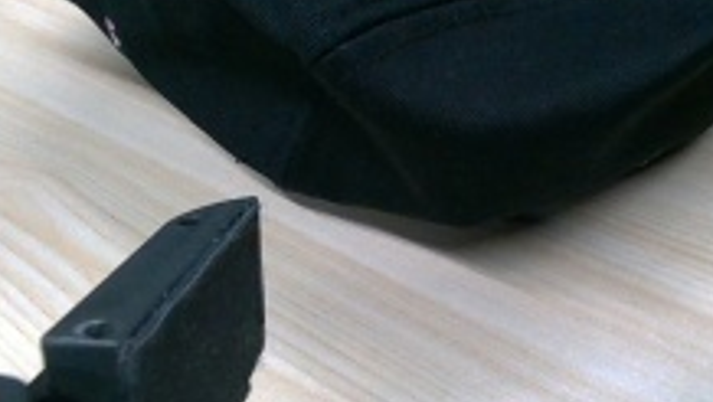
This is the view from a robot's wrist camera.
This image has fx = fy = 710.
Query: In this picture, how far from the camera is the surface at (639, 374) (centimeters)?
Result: 14.5
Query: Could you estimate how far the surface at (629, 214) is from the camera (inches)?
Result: 6.9
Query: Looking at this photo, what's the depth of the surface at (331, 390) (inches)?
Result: 6.3
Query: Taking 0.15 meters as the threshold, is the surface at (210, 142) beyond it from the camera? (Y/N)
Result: Y
